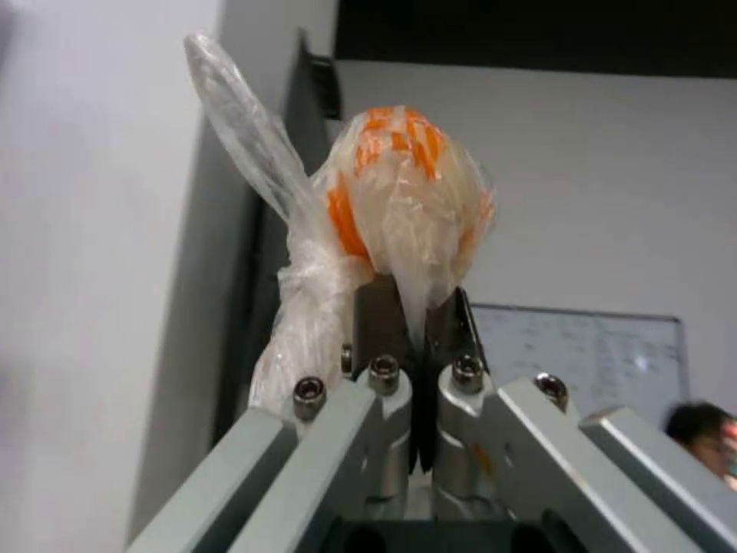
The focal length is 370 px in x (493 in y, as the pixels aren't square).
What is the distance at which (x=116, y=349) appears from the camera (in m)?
0.749

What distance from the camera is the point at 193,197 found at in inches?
31.84

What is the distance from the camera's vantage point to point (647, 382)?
2.507 meters

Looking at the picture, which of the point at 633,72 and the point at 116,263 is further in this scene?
the point at 633,72

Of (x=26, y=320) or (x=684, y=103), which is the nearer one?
(x=26, y=320)

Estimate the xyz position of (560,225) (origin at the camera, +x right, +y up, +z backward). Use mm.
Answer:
(1416, 287, -2746)

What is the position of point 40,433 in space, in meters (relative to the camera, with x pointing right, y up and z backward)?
(-0.648, -0.232, -0.732)

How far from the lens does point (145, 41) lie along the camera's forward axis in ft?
2.818

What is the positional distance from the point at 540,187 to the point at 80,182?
278.0 cm

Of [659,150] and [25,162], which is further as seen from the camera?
[659,150]

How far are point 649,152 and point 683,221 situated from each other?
1.472 ft

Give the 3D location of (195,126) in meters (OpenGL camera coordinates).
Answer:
(-0.378, 0.247, -0.811)

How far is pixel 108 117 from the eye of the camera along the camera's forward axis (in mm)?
833

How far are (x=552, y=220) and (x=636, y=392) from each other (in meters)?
1.041

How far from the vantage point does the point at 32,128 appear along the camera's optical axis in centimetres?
84.6

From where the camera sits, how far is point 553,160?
2811 millimetres

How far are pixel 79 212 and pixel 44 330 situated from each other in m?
0.196

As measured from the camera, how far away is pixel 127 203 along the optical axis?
2.609ft

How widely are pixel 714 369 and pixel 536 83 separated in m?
1.951

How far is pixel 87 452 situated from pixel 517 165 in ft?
9.205

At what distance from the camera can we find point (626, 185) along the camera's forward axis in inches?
108.35
